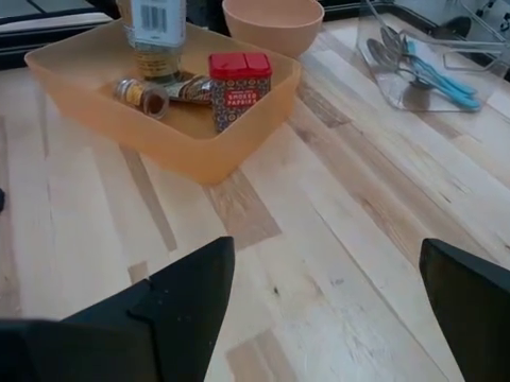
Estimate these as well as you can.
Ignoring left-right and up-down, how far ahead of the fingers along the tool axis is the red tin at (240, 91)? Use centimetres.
29.5 centimetres
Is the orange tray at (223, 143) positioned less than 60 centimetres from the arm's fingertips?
yes
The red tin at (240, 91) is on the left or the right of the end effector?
left
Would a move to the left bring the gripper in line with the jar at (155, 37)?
yes
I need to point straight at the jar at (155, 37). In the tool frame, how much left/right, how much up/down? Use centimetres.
left 16.5 centimetres; up 8.3 centimetres
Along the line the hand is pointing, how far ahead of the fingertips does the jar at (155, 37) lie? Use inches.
12.4 inches
